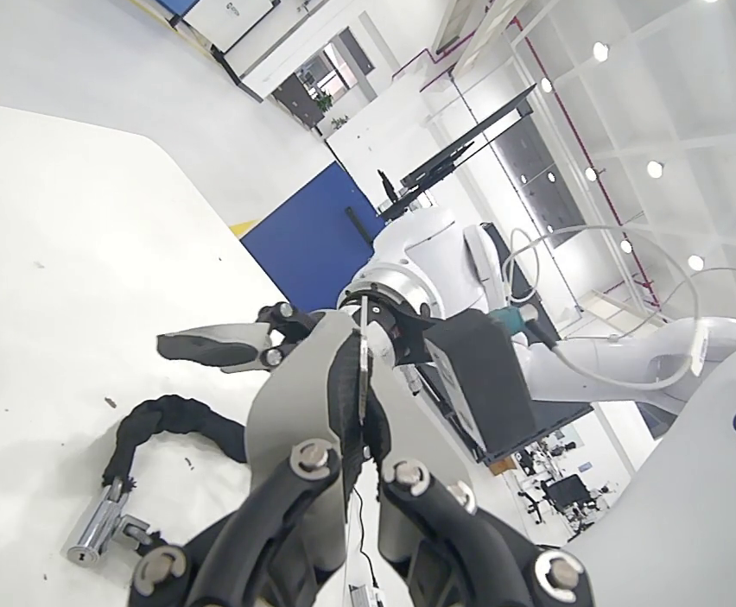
distance camera the thin metal key at (364, 367)
Measure in meters. Return JSON.
Answer:
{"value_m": 0.12}
distance camera the point at (475, 16)
Measure in meters. Return JSON.
Answer:
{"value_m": 6.68}
distance camera the point at (245, 129)
Measure in meters. Return JSON.
Answer:
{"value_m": 4.55}
distance camera the point at (314, 265)
Measure in meters. Return JSON.
Answer:
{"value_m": 1.26}
distance camera the point at (631, 183)
Measure in meters. Return JSON.
Answer:
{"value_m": 5.83}
distance camera the point at (150, 387)
Measure in meters. Return JSON.
Answer:
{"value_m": 0.36}
